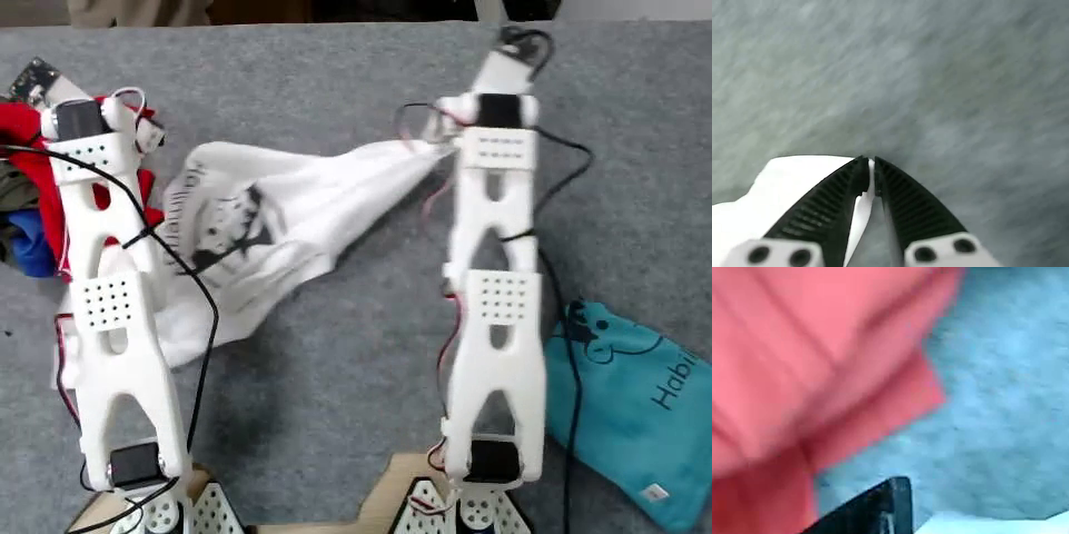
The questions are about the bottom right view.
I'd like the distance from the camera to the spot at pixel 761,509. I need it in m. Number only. 0.175
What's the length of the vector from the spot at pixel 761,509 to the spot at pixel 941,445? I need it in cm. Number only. 5.4
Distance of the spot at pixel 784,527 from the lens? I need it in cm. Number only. 17.8
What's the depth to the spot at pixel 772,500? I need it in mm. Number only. 175
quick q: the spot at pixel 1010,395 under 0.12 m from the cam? No.
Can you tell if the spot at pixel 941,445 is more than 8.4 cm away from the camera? Yes.
